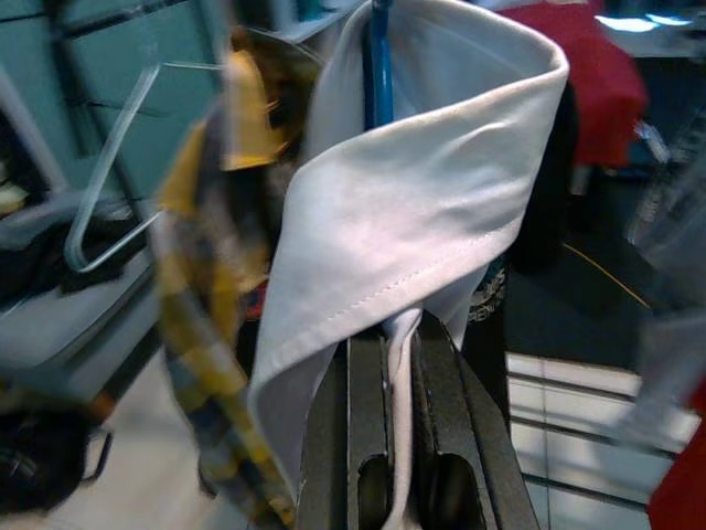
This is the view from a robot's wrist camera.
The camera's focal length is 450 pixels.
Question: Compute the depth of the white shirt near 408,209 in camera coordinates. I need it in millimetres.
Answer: 91 mm

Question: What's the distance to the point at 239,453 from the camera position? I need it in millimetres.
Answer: 497 mm

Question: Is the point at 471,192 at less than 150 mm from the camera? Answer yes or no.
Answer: yes

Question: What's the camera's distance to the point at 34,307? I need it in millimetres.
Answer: 824 mm

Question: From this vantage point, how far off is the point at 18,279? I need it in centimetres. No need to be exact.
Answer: 81 cm

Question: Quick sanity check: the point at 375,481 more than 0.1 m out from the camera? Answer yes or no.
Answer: no

